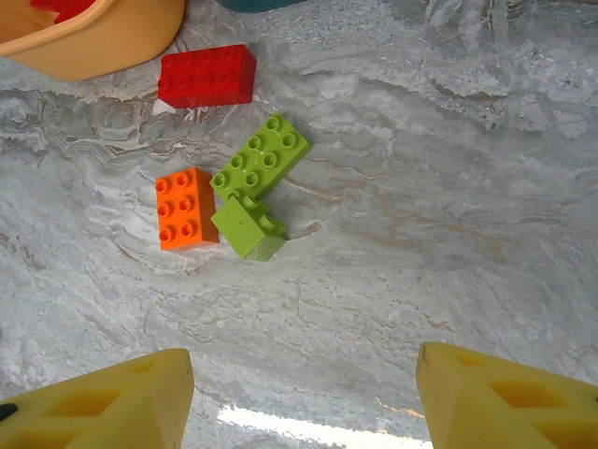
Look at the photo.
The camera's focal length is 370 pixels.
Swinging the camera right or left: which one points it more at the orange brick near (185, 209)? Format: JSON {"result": "left"}
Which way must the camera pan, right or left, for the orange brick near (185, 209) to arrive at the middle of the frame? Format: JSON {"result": "left"}
